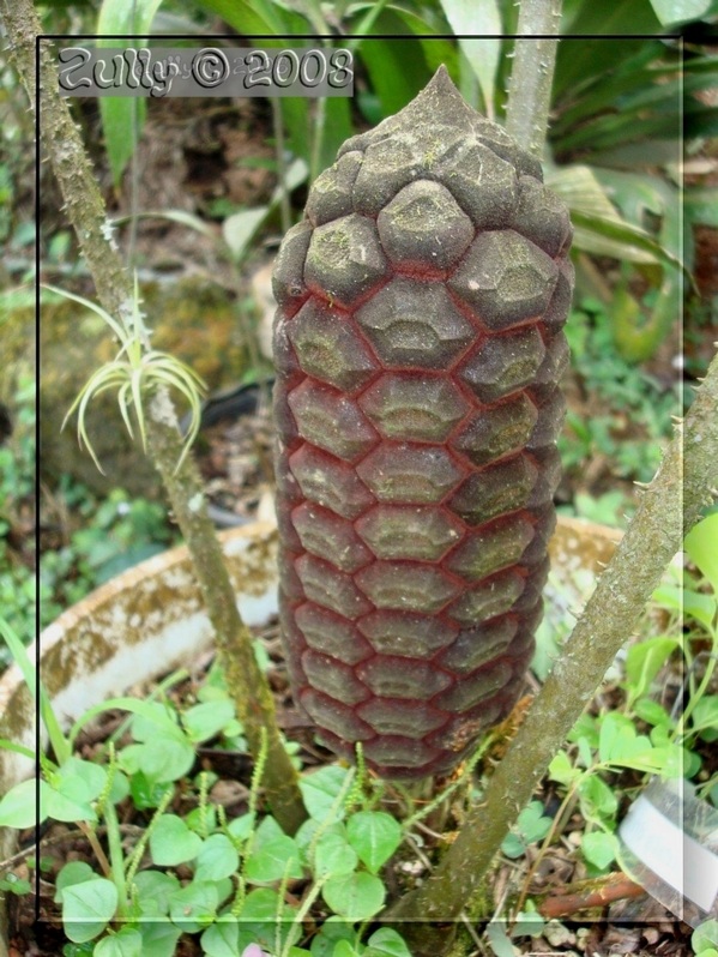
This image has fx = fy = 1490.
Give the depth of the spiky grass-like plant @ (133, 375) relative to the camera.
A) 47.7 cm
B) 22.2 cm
A

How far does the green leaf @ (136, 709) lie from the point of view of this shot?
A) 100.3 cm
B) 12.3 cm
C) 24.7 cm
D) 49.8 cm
D

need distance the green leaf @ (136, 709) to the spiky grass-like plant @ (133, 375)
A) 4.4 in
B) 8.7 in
A

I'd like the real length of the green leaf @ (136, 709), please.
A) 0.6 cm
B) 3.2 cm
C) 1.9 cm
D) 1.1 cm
B

